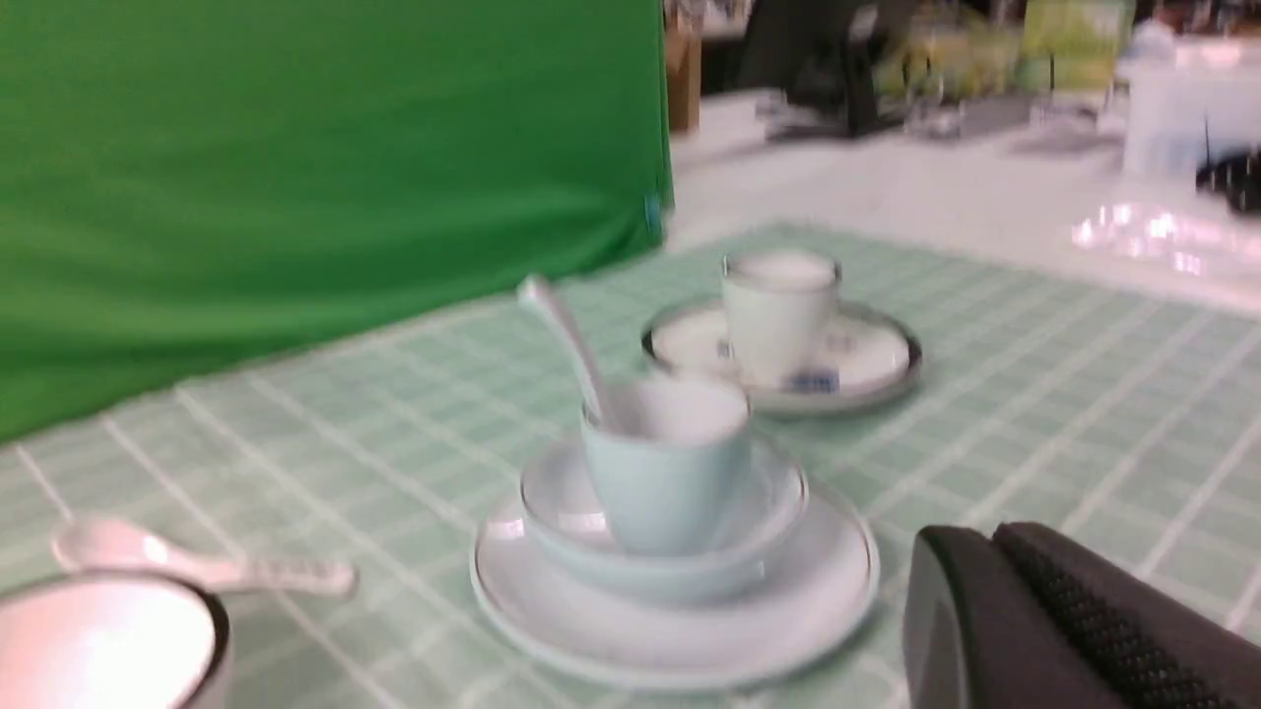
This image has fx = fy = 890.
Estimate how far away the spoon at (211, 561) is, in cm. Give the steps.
Actual span ≈ 13.5 cm
Edge pixels: (53, 540), (355, 581)
Apparent span = √((355 − 53)² + (581 − 540)²) = 305 px
Distance = focal length × actual span / apparent span = 890 × 13.5 / 305 = 39.4 cm
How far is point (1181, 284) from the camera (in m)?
0.808
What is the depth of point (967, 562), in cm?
10.3
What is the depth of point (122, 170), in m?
0.552
